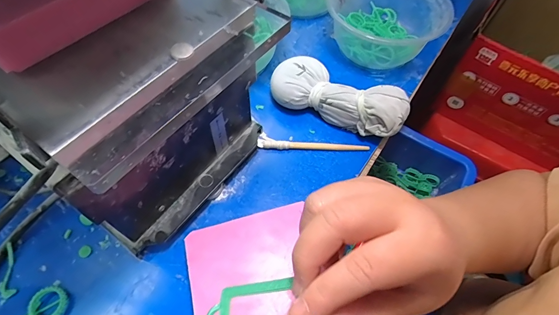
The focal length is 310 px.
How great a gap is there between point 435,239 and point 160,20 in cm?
18.6

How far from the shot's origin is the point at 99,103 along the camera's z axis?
142mm

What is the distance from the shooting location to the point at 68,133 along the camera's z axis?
134 mm

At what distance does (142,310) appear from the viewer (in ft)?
0.759

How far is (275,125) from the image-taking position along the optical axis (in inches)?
12.79

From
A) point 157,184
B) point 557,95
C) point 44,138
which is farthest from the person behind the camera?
point 557,95

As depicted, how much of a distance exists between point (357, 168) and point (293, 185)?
6.6 cm

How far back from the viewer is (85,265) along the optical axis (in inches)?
9.79

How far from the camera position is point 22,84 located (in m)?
0.146

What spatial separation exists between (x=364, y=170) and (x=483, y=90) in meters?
0.446

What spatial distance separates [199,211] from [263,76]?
0.176m

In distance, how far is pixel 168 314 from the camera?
232 millimetres

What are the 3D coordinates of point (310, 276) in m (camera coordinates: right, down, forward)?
(0.015, 0.058, 0.151)

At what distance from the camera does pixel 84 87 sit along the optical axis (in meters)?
0.145

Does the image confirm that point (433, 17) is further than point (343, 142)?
Yes

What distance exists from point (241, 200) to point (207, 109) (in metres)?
0.094

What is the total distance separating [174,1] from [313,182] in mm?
184

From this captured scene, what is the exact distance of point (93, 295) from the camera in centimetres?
23.8

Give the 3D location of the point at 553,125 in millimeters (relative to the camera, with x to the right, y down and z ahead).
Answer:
(497, -57, 560)

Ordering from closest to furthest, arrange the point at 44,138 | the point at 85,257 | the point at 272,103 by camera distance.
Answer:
the point at 44,138, the point at 85,257, the point at 272,103

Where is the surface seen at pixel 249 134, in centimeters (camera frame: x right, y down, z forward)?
(-2.9, -2.2, 29.9)

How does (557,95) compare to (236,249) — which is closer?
(236,249)
